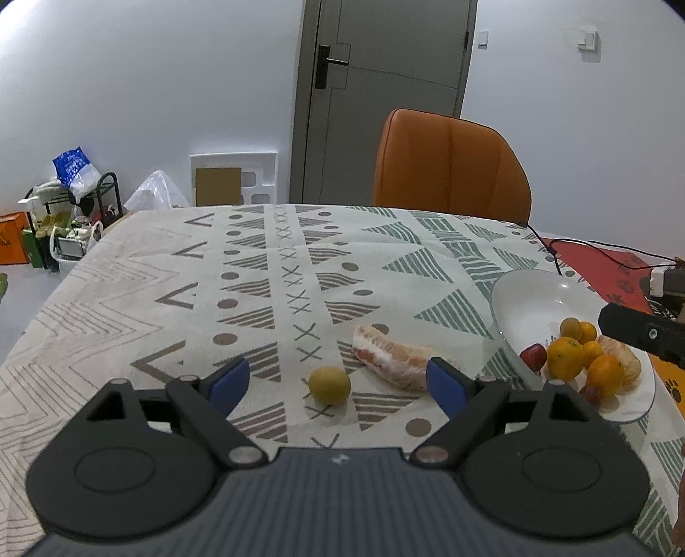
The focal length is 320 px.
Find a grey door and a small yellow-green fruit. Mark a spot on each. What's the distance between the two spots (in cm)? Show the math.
Grey door: at (381, 99), depth ~ 142.8 cm
Small yellow-green fruit: at (330, 384), depth ~ 19.8 cm
Difference in the image plane ~ 104.7 cm
Depth difference = 142.8 - 19.8 = 123.0 cm
Straight-line distance = sqrt(difference in the image plane**2 + depth difference**2) = sqrt(104.7**2 + 123.0**2) = 161.5 cm
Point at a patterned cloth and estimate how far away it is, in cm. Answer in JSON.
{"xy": [257, 279], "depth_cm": 30.8}
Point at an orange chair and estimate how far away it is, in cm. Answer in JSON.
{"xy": [450, 167], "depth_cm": 74.9}
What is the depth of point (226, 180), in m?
1.502
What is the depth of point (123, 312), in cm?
24.4
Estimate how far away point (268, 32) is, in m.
1.139
